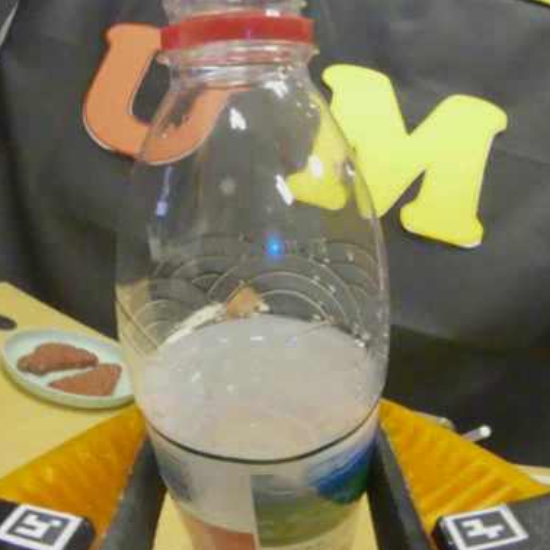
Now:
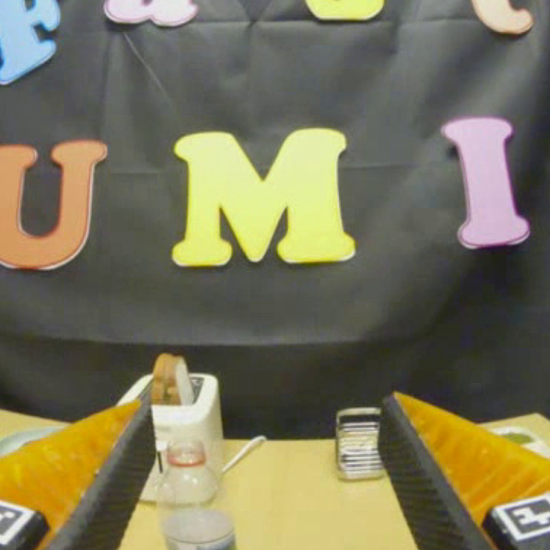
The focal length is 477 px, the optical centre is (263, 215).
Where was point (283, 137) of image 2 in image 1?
[441, 97]
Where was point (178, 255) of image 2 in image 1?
[290, 186]
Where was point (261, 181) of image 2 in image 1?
[405, 135]
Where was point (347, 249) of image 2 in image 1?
[472, 236]
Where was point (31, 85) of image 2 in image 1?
out of view
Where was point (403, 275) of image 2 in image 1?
[520, 284]
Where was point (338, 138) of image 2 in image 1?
[499, 117]
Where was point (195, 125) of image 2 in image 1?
[352, 57]
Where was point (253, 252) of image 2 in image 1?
[373, 207]
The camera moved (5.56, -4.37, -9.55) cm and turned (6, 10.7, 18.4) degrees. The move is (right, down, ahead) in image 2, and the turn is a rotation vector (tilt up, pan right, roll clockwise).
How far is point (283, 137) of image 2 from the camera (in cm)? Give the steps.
Match in image 1: (441, 97)
Lens distortion: too large to triangulate
Estimated depth: about 93.8 cm
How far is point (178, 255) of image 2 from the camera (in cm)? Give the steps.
Match in image 1: (290, 186)
Lens distortion: too large to triangulate
Estimated depth: about 89.0 cm
